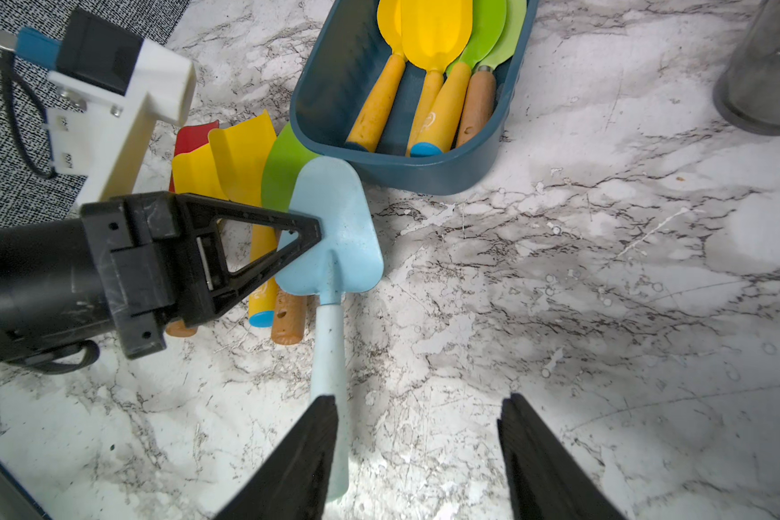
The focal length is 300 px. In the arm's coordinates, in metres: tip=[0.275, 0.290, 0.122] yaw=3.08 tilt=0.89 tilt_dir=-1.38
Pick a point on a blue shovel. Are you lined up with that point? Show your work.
Blue shovel: at (341, 267)
Spot straight below the gripper: (469, 395)
Offset right in the picture ~ -0.079 m
Offset up in the picture ~ 0.075 m
Picture right, in the arm's axes = (cos(yaw), sin(yaw)) = (cos(3.08), sin(3.08)) = (-0.998, 0.062)
Picture up, in the arm's axes = (-sin(yaw), cos(yaw)) = (-0.062, -0.998)
Move = offset right * picture right + offset up * picture up = -0.079 * (-0.998, 0.062) + 0.075 * (-0.062, -0.998) = (0.074, -0.080) m
New position = tip + move = (0.275, 0.290) + (0.074, -0.080) = (0.349, 0.210) m
Distance to move = sqrt(0.074**2 + (-0.080)**2) = 0.109 m
Lined up (within 0.02 m)? 0.109 >= 0.02, so no
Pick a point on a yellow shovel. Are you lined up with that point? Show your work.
Yellow shovel: at (436, 5)
Spot straight below the gripper: (469, 395)
Offset right in the picture ~ -0.006 m
Offset up in the picture ~ 0.287 m
Picture right, in the arm's axes = (cos(yaw), sin(yaw)) = (cos(3.08), sin(3.08)) = (-0.998, 0.062)
Picture up, in the arm's axes = (-sin(yaw), cos(yaw)) = (-0.062, -0.998)
Move = offset right * picture right + offset up * picture up = -0.006 * (-0.998, 0.062) + 0.287 * (-0.062, -0.998) = (-0.012, -0.287) m
New position = tip + move = (0.275, 0.290) + (-0.012, -0.287) = (0.263, 0.003) m
Distance to move = sqrt((-0.012)**2 + (-0.287)**2) = 0.287 m
Lined up (within 0.02 m)? 0.287 >= 0.02, so no
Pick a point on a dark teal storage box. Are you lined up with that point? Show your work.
Dark teal storage box: at (350, 55)
Spot straight below the gripper: (469, 395)
Offset right in the picture ~ -0.085 m
Offset up in the picture ~ 0.257 m
Picture right, in the arm's axes = (cos(yaw), sin(yaw)) = (cos(3.08), sin(3.08)) = (-0.998, 0.062)
Picture up, in the arm's axes = (-sin(yaw), cos(yaw)) = (-0.062, -0.998)
Move = offset right * picture right + offset up * picture up = -0.085 * (-0.998, 0.062) + 0.257 * (-0.062, -0.998) = (0.069, -0.262) m
New position = tip + move = (0.275, 0.290) + (0.069, -0.262) = (0.344, 0.028) m
Distance to move = sqrt(0.069**2 + (-0.262)**2) = 0.271 m
Lined up (within 0.02 m)? 0.271 >= 0.02, so no
